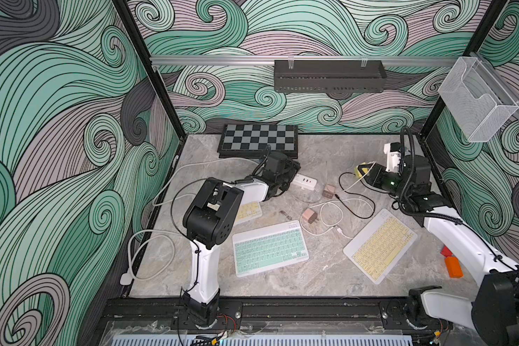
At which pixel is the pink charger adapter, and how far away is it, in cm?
(309, 215), 94.0 cm
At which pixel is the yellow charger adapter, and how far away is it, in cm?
(358, 174), 82.2 cm
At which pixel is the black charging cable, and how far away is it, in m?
(345, 172), 1.086 m
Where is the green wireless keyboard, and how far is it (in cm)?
(264, 248), 88.0 cm
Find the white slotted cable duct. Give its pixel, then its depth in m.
(146, 343), 0.712 m
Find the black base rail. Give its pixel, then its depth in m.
(252, 313), 0.765 m
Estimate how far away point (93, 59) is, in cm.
72.9
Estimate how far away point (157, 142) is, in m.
1.07
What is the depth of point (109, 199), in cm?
79.0
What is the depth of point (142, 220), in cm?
96.4
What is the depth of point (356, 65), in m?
0.97
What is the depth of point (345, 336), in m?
0.72
